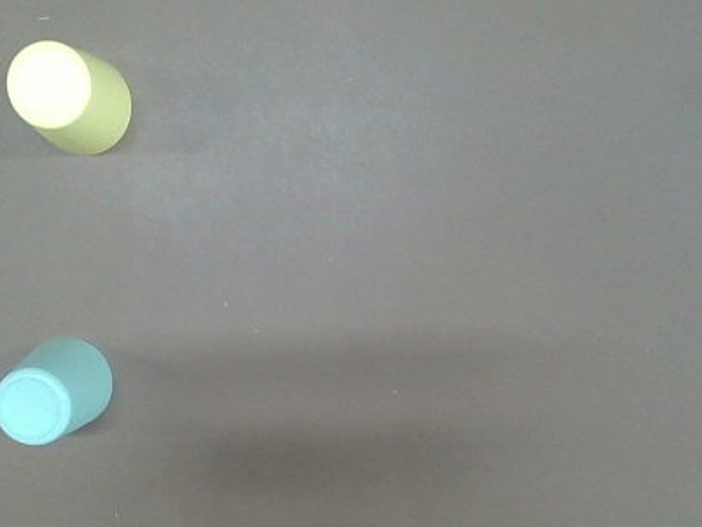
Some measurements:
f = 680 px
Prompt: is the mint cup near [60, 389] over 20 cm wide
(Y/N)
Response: N

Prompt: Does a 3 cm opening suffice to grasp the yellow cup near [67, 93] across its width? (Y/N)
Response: N

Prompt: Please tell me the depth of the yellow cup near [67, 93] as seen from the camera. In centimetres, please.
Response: 44.7 cm

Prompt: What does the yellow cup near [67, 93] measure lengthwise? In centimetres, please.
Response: 9.8 cm

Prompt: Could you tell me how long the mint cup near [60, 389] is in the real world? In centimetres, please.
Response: 9.8 cm

